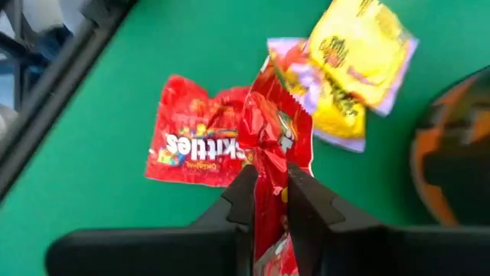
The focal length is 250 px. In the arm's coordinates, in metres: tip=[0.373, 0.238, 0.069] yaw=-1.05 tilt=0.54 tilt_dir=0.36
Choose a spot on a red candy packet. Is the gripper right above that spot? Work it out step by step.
Red candy packet: at (273, 138)
Where the gripper would land: (268, 178)
Offset right in the picture ≈ 0.000 m
Offset up in the picture ≈ 0.015 m
Picture right, in the arm's axes = (cos(yaw), sin(yaw)) = (cos(-1.05), sin(-1.05)) = (0.498, -0.867)
Picture up, in the arm's axes = (-sin(yaw), cos(yaw)) = (0.867, 0.498)
Move = offset right · picture right + offset up · picture up = 0.000 · (0.498, -0.867) + 0.015 · (0.867, 0.498) = (0.013, 0.007) m
Goal = tip + move = (0.373, 0.238) + (0.013, 0.007) = (0.386, 0.245) m
Distance to move = √(0.013² + 0.007²) = 0.015 m
Lined up (within 0.02 m)? 0.015 < 0.02, so yes
